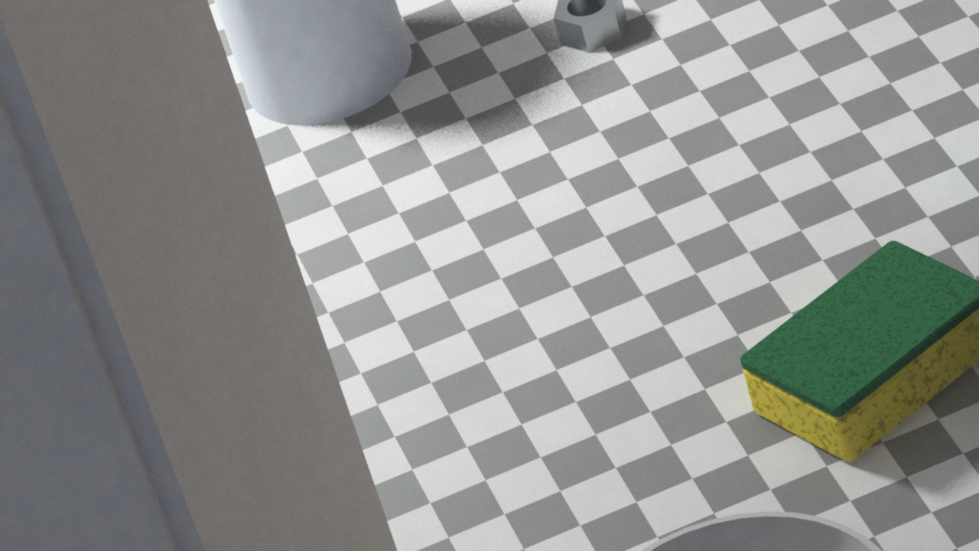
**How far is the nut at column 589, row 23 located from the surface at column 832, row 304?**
0.30 m

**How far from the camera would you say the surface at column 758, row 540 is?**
1.76 m

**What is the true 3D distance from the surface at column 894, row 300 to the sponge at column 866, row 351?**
0.03 m

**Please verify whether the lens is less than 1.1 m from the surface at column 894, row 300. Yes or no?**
no

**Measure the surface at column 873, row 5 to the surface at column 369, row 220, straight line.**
0.28 m

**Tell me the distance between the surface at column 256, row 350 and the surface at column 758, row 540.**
0.39 m

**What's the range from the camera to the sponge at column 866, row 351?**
1.82 m

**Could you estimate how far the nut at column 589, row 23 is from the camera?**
2.10 m

